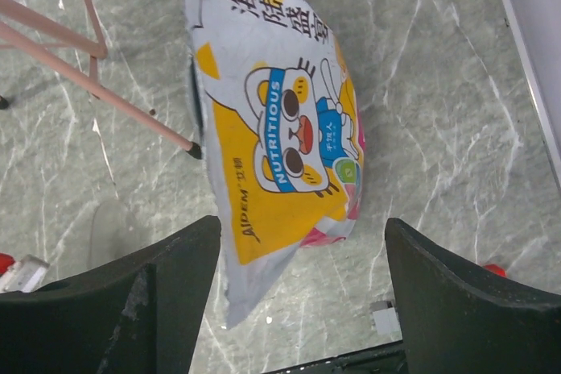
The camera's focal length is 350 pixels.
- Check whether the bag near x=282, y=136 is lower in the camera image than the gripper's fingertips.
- no
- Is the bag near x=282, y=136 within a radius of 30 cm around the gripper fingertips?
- yes
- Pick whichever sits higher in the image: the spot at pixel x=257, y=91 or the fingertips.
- the spot at pixel x=257, y=91
